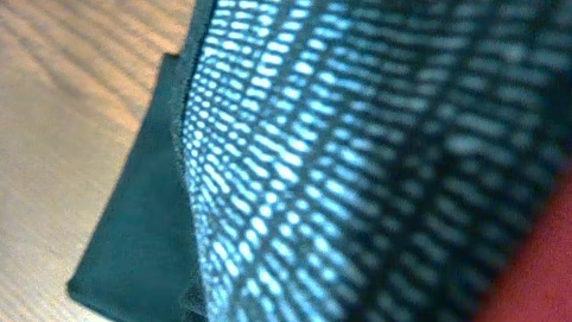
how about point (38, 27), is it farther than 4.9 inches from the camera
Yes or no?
Yes
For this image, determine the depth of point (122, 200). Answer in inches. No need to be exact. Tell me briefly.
Approximately 9 inches.
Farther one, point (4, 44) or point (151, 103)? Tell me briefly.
Point (4, 44), by depth.
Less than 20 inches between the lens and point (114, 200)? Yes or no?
Yes
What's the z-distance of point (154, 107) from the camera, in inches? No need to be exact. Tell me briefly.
It's roughly 9 inches from the lens.
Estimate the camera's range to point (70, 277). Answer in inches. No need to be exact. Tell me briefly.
It's roughly 10 inches from the lens.
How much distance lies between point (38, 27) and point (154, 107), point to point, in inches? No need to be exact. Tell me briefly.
The distance is about 5 inches.
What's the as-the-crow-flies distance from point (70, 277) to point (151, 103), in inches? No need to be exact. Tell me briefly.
Roughly 5 inches in a straight line.
